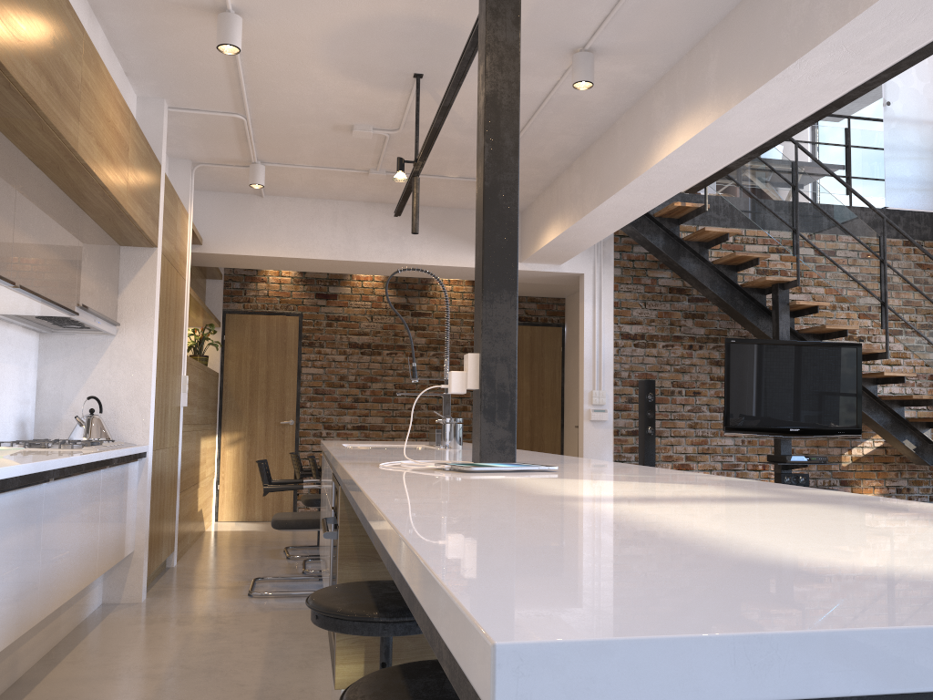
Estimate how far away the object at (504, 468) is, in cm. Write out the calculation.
Edge pixels: (434, 467), (558, 469)
Physical size ≈ 28.9 cm
Size in the image = sqrt((558 - 434)^2 + (469 - 467)^2) = 124 px
Focal length ≈ 810 px
Depth = focal length * physical size / size in the image = 810 * 28.9 / 124 = 188.8 cm
